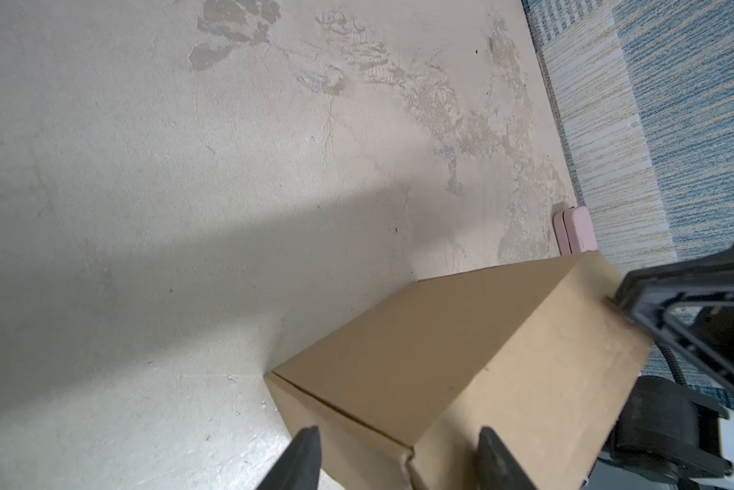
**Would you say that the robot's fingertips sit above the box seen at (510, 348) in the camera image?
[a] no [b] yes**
[a] no

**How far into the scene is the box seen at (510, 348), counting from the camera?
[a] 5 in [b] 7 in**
[a] 5 in

